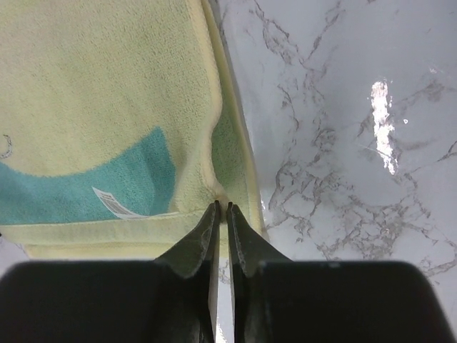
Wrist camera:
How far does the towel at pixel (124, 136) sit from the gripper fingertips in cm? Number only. 8.1
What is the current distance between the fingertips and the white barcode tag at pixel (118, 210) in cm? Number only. 9.3
